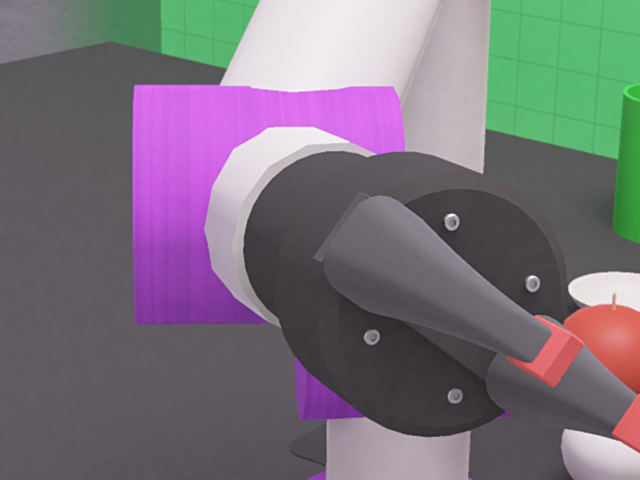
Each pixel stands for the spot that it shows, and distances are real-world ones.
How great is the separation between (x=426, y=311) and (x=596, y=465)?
0.524m

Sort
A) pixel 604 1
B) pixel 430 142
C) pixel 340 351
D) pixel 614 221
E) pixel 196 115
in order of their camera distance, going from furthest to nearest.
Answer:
1. pixel 604 1
2. pixel 614 221
3. pixel 430 142
4. pixel 196 115
5. pixel 340 351

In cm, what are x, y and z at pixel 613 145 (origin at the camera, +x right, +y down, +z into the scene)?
(28.2, -9.1, 177.1)

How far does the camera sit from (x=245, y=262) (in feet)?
2.070

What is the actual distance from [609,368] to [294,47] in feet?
1.442

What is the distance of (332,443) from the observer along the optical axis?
89.5 centimetres

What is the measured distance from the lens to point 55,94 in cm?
184.0

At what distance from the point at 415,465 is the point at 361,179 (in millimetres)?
343

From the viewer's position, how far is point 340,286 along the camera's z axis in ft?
1.712

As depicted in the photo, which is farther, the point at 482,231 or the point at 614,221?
the point at 614,221

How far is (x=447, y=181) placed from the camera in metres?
0.542

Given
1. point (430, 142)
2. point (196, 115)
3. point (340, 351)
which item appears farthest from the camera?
point (430, 142)

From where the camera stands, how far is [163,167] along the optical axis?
663mm

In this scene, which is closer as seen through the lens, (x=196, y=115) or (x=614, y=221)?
(x=196, y=115)

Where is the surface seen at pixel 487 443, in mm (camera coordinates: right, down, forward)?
(98, 119, 1080)

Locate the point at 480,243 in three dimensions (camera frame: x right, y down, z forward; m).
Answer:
(0.048, 0.001, 0.547)

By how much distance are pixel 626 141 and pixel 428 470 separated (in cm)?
61.2

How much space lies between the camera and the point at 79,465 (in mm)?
1043

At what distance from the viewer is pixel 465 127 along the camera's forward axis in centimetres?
83.6

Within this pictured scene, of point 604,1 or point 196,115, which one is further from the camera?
point 604,1

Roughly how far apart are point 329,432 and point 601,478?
17.5 cm

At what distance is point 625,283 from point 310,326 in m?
0.795

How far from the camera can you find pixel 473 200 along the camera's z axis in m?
0.544
